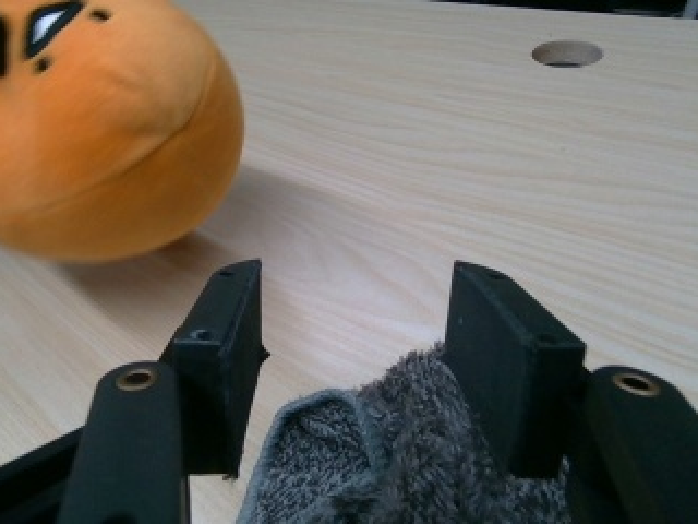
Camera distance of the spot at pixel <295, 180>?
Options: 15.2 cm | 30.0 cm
30.0 cm
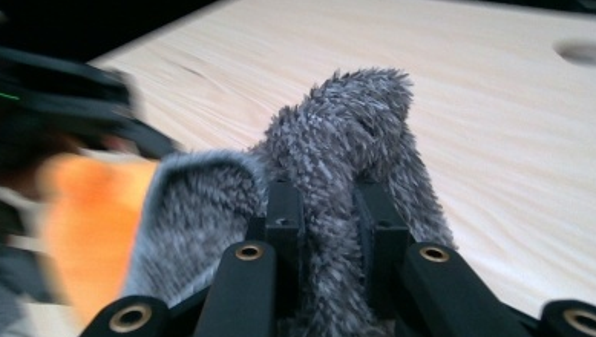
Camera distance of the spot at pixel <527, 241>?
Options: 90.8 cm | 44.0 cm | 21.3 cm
21.3 cm
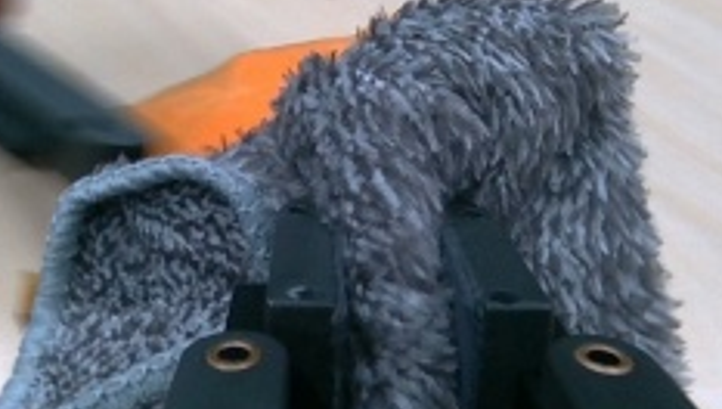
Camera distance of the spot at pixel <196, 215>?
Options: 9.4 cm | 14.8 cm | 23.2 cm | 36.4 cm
9.4 cm
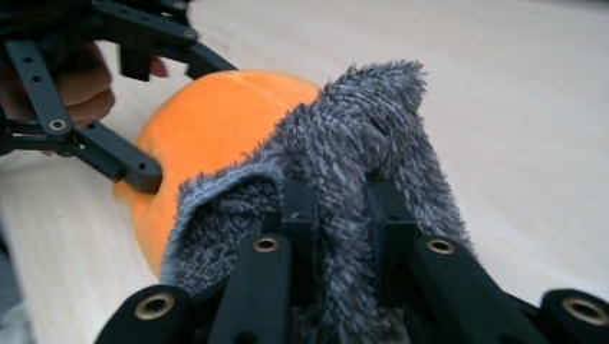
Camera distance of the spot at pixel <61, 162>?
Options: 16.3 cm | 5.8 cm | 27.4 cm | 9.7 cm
27.4 cm
